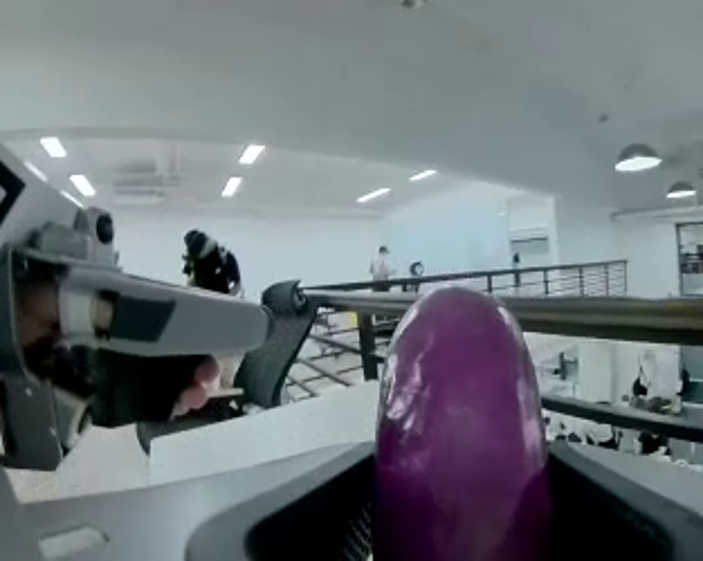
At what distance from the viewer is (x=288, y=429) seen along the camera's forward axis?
78.2 centimetres

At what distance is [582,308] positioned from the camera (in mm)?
530

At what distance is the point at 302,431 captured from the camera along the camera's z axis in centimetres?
76.4

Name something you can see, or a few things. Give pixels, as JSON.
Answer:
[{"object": "eggplant", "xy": [463, 544]}]

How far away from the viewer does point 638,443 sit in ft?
13.834

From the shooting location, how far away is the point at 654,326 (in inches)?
16.01

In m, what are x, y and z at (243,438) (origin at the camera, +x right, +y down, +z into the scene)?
(-0.255, 0.347, 0.755)

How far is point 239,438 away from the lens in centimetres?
75.4

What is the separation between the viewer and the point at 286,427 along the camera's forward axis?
31.10 inches

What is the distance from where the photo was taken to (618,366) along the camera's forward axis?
687.4 cm
